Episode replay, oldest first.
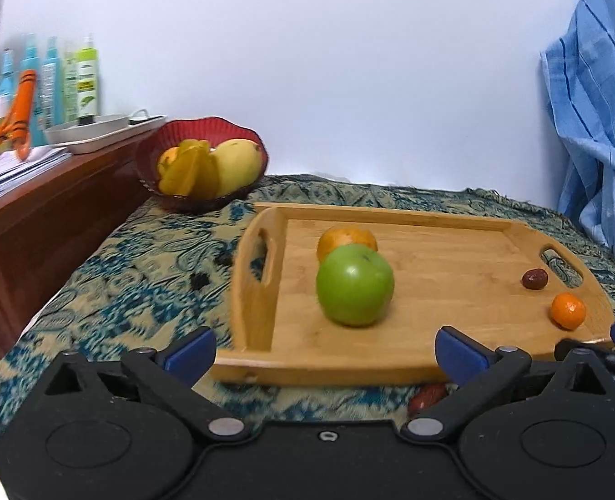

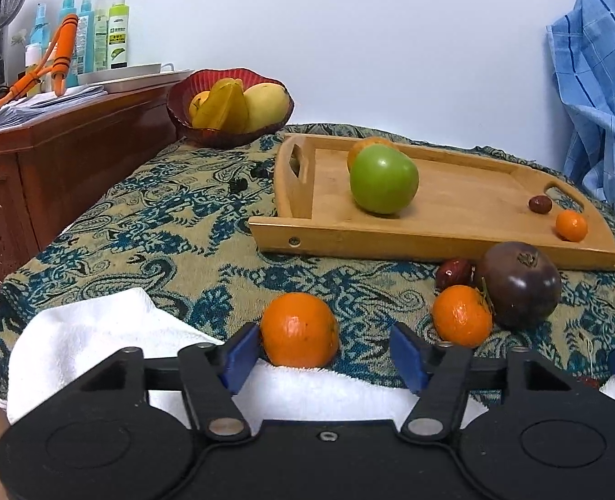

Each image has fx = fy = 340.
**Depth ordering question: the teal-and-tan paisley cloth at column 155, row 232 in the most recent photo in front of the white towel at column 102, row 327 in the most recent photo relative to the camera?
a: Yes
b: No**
b

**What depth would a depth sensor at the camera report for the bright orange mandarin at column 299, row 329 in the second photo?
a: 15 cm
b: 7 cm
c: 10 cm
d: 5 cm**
a

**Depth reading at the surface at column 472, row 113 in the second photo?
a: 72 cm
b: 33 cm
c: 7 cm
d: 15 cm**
a

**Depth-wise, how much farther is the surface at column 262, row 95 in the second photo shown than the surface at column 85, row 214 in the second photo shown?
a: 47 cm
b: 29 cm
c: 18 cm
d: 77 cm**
c

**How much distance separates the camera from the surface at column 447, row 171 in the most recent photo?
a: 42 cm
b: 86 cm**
a

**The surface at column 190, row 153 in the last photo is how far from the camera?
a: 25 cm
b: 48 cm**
b

